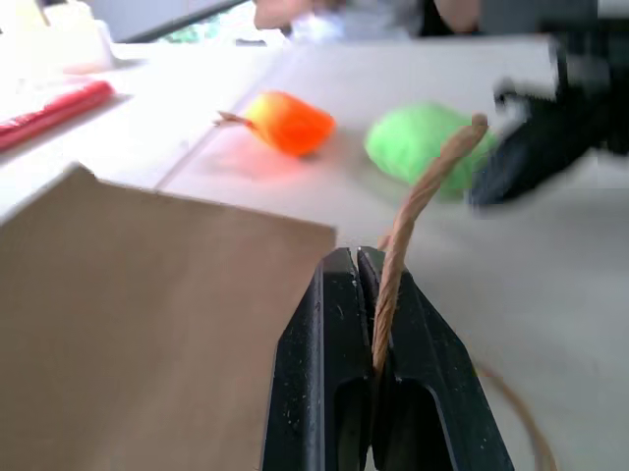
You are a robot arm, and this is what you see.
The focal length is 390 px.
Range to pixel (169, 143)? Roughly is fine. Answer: It's roughly 0.40m from the lens.
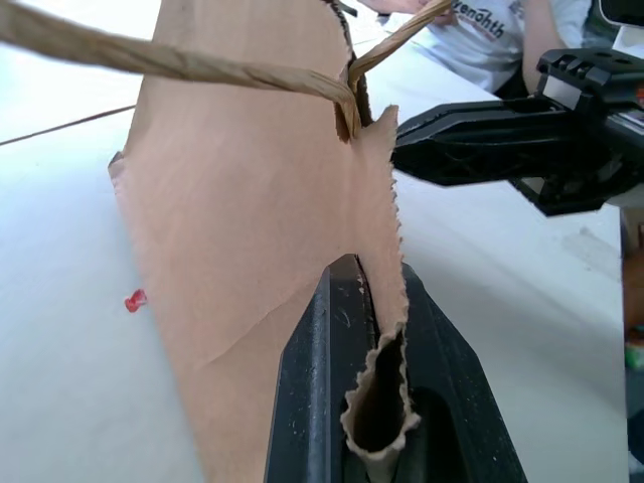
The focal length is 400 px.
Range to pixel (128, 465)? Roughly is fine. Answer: It's roughly 0.14m from the lens.
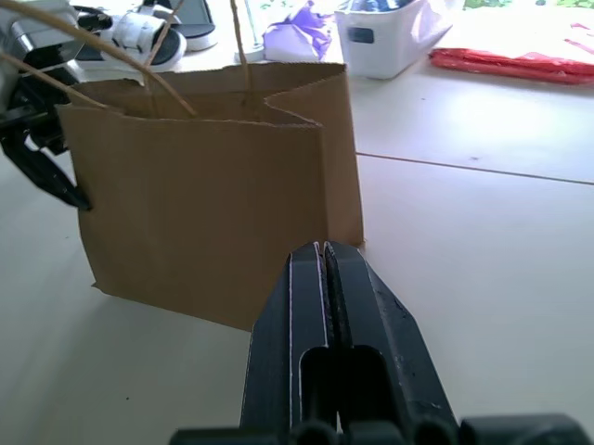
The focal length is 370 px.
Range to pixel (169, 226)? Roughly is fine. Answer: It's roughly 0.21m from the lens.
